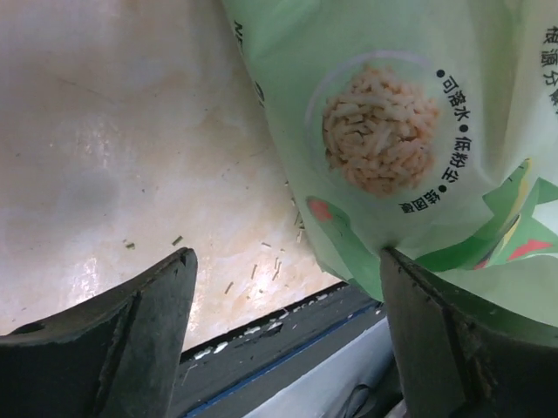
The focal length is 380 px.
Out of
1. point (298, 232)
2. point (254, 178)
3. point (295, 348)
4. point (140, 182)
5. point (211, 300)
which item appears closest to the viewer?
point (140, 182)

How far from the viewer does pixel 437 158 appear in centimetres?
10.8

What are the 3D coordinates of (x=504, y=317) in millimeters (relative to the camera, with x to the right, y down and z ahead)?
(49, 24, 80)

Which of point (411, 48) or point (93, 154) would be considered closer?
point (411, 48)

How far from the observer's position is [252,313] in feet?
0.943

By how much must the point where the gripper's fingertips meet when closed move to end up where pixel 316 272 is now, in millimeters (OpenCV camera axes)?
(30, 36, 182)

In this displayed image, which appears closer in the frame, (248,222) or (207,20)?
(207,20)

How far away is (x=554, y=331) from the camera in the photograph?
7.0cm

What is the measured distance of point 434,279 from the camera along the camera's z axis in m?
0.108

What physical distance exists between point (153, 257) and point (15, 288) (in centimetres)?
5.8

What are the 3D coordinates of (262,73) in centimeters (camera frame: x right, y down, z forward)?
(-0.5, -4.5, 12.5)

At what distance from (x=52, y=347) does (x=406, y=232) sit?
4.11 inches

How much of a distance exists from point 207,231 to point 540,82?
163 mm

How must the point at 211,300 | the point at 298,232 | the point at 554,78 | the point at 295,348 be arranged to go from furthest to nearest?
the point at 295,348 → the point at 298,232 → the point at 211,300 → the point at 554,78

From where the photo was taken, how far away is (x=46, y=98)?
0.123 metres

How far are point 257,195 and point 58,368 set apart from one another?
16.8 cm

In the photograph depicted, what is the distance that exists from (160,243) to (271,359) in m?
0.209

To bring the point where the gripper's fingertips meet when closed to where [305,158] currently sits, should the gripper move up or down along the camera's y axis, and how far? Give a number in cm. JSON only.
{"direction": "up", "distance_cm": 3.8}

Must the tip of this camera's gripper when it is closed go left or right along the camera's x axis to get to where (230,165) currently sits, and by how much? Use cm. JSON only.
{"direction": "left", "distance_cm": 2.8}

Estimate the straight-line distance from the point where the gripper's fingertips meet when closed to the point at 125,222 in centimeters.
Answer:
7.5

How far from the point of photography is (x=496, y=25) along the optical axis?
0.319 feet

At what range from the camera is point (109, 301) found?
0.302ft

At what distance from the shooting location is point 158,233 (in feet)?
0.605

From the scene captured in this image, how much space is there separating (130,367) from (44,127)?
0.087 m

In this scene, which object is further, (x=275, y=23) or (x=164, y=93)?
(x=164, y=93)

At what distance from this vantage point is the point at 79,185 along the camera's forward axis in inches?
5.73

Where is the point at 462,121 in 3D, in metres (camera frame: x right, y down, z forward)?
(0.051, -0.024, 0.103)
